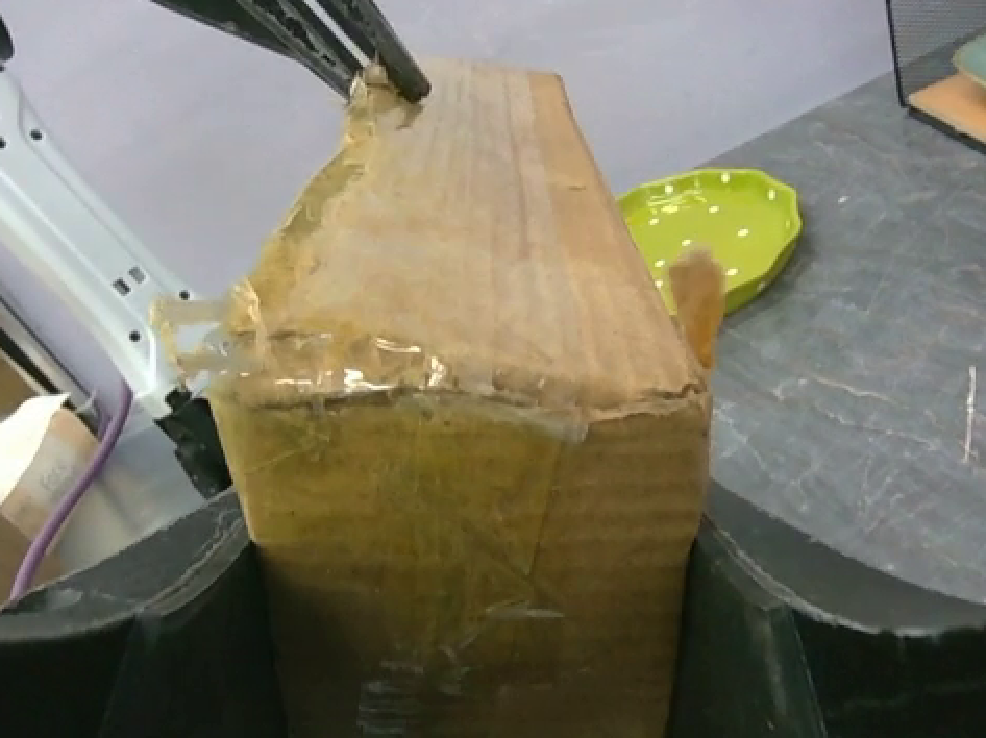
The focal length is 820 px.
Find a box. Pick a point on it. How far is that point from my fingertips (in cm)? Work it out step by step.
Where the fingertips would meet: at (479, 441), depth ≈ 14.9 cm
Box: at (459, 397), depth ≈ 8.3 cm
Ahead = object depth - fingertip depth = 8.3 - 14.9 = -6.6 cm
Right of the fingertips ≈ -0.1 cm
Down from the fingertips ≈ -1.4 cm
Distance = √(ahead² + right² + down²) = √((-6.6)² + (-0.1)² + (-1.4)²) = 6.7 cm
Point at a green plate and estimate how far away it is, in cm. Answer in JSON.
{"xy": [736, 211], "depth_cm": 62.5}
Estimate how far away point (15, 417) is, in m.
0.70
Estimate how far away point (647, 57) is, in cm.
74.6
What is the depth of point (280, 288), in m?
0.09
